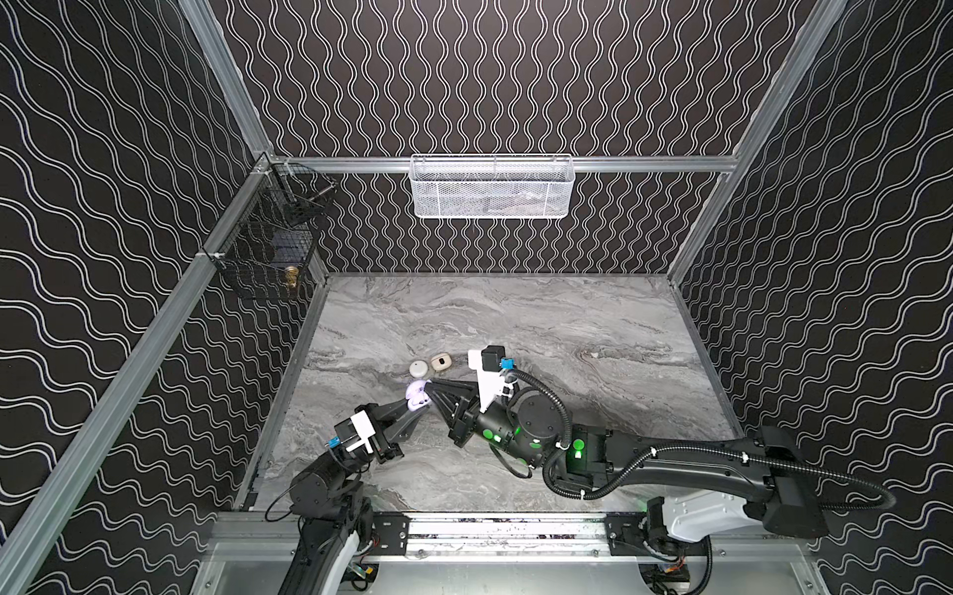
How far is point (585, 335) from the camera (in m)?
1.085
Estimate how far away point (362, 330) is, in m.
1.098
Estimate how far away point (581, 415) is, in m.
0.929
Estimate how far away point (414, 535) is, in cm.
76.9
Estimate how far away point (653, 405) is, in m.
0.948
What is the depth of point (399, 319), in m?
1.119
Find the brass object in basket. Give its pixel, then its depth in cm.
(291, 270), 83.4 cm
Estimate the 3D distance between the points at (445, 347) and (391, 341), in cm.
15.7
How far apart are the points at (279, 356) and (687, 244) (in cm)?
125.8
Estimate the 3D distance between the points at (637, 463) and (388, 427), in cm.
36.1
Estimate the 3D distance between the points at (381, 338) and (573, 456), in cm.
71.2
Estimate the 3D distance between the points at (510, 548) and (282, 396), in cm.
69.6
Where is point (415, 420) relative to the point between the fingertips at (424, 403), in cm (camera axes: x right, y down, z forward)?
-1.6, 2.9, 0.6
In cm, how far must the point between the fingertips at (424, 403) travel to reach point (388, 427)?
6.7
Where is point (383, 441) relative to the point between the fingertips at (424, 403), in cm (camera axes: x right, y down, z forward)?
-5.9, 5.0, -3.3
